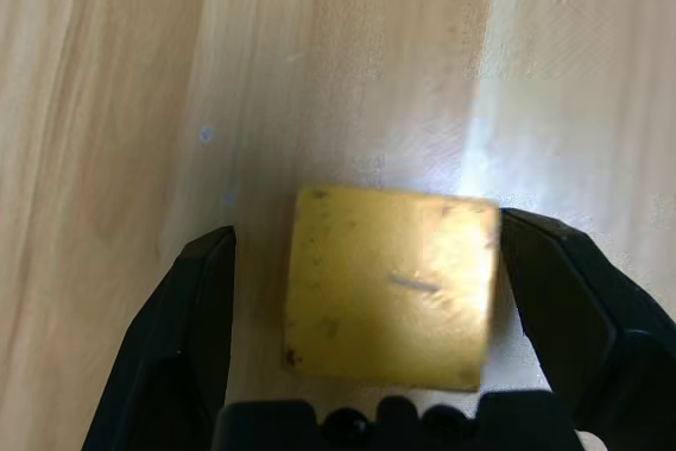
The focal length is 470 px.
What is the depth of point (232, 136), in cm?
14.3
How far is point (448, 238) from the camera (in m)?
0.10
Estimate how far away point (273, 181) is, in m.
0.14
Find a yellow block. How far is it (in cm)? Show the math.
Position in the image: (391, 288)
Opposite edges: (288, 277), (493, 298)
Apparent size = sqrt((493 - 288)**2 + (298 - 277)**2) = 206 px
Actual size ~ 4.6 cm
Depth = focal length * actual size / apparent size = 470 * 4.6 / 206 = 10.5 cm
